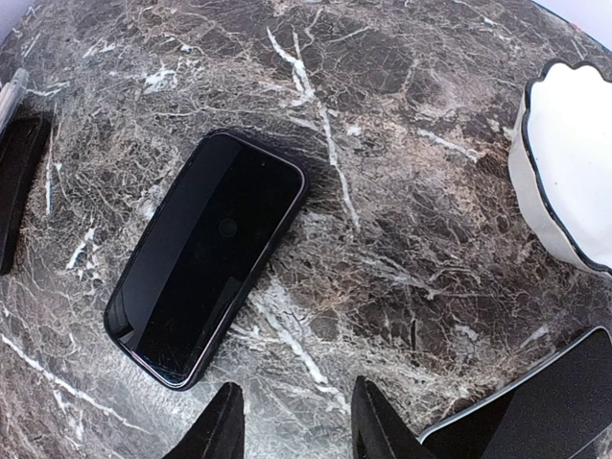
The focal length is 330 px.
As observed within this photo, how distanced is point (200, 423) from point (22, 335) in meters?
0.246

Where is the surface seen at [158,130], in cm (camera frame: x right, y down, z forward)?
(-10.5, -7.1, 21.1)

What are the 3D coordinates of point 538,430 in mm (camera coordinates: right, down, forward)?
(138, 118, 135)

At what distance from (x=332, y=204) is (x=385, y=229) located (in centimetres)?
3.3

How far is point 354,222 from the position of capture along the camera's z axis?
0.184m

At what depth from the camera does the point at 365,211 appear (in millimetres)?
184

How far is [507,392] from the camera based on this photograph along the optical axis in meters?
0.146

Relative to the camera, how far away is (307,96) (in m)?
0.204

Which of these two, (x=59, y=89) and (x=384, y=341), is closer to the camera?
(x=384, y=341)

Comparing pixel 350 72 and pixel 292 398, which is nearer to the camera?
pixel 292 398

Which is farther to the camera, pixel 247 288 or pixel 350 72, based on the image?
pixel 350 72

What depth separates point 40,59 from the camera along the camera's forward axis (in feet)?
0.851

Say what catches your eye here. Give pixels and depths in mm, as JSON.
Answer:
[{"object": "phone", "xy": [205, 253], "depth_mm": 177}, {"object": "white scalloped bowl", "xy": [570, 162], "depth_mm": 154}]

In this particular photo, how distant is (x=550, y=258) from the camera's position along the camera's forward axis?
0.546 ft

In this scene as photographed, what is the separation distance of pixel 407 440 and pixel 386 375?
0.361 ft

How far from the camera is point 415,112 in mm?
194

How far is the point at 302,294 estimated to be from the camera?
0.586 feet

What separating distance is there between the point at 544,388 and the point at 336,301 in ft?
0.455
